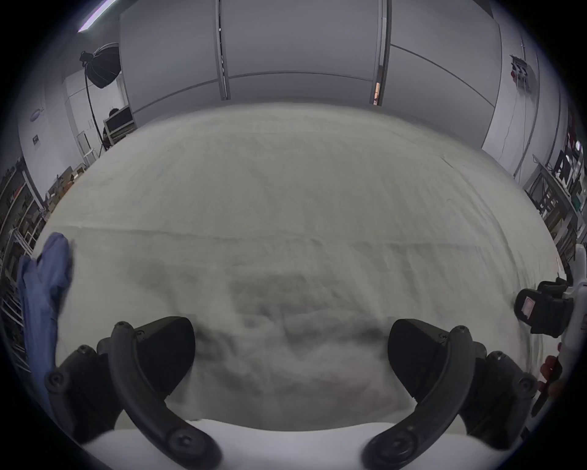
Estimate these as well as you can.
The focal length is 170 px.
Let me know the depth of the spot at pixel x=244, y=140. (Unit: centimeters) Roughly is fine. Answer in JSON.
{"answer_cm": 22}
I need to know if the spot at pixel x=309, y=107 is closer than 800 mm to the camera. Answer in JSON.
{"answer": true}
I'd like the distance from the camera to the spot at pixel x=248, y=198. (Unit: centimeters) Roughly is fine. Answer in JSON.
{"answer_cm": 14}
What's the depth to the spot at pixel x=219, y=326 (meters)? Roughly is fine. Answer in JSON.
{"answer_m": 0.08}
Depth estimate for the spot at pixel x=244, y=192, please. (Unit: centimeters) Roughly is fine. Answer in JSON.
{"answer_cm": 15}
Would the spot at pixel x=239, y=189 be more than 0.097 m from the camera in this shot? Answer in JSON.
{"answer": true}
